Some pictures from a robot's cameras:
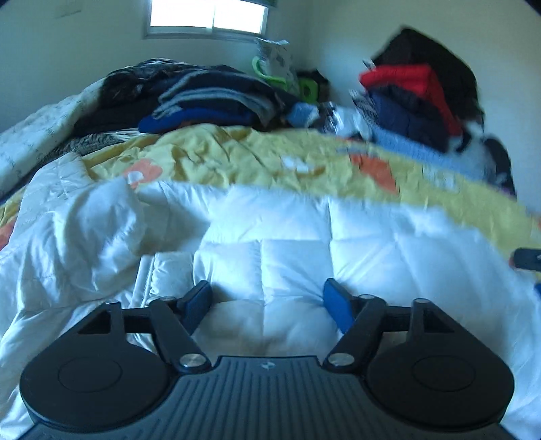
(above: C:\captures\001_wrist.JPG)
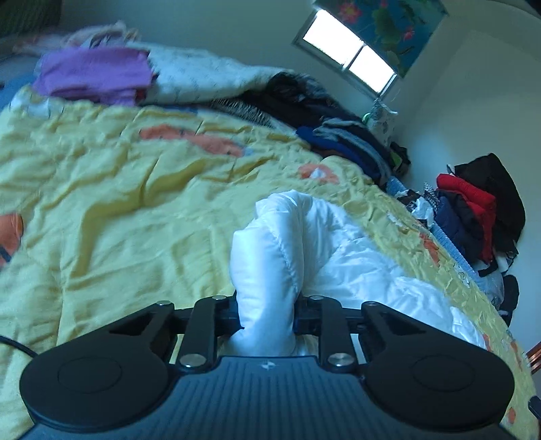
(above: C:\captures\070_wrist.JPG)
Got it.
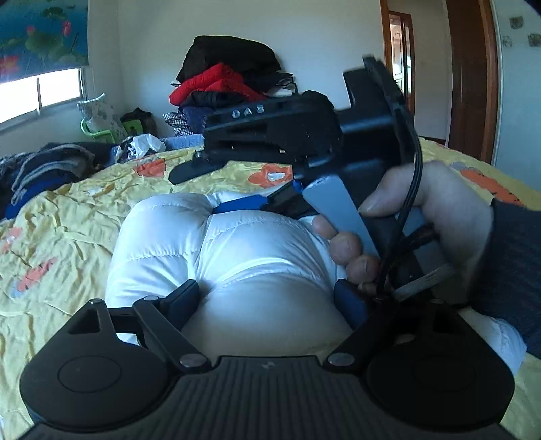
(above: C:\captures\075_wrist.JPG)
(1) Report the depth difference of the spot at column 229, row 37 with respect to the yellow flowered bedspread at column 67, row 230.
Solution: The spot at column 229, row 37 is 109cm farther back.
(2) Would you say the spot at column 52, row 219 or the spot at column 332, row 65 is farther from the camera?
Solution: It's the spot at column 332, row 65.
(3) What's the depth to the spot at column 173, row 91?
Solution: About 156cm.
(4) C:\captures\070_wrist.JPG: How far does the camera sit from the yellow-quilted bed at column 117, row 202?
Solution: 20cm or so.
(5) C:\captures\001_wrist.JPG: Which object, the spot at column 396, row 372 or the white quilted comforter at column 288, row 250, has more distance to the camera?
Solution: The white quilted comforter at column 288, row 250 lies farther out.
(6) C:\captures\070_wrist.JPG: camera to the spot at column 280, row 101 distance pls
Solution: 82cm, roughly.
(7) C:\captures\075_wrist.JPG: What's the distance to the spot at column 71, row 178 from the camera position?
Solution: 49cm, roughly.
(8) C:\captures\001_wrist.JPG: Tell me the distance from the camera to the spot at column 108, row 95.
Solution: 56cm from the camera.
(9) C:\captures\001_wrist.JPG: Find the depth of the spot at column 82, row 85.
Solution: It's roughly 112cm from the lens.
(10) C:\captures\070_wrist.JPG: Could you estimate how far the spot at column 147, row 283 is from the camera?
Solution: Looks like 16cm.
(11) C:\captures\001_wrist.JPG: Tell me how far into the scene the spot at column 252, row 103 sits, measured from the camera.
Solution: About 46cm from the camera.
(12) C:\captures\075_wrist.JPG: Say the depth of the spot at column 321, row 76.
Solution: Close to 181cm.
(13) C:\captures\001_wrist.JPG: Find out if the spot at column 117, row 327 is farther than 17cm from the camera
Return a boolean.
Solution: False
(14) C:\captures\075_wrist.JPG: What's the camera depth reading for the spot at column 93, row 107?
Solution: Its depth is about 152cm.
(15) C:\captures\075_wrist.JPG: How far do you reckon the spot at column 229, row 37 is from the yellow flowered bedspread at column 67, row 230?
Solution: That's roughly 172cm.
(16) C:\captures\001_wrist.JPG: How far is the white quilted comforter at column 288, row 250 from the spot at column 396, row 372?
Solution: Just about 12cm.
